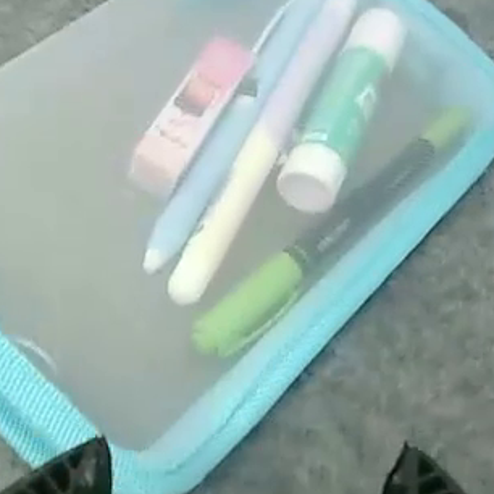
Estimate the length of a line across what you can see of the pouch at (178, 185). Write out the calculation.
Actual span ≈ 14.1 cm
Edges: (29, 50), (338, 331)
Span in the image = √((338 − 29)² + (331 − 50)²) = 418 px
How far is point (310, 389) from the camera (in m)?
0.222
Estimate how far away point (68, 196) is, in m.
0.231
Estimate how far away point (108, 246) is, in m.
0.227
